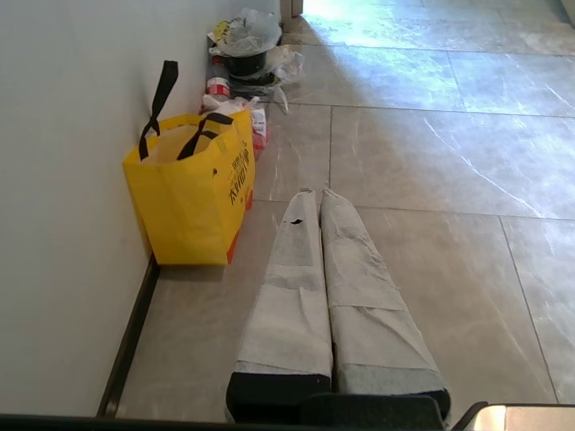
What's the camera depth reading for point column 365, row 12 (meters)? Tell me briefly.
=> Somewhere near 1.68 m.
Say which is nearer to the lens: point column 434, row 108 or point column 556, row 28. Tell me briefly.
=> It's point column 434, row 108.
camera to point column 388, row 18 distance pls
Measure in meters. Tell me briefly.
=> The depth is 1.64 m.
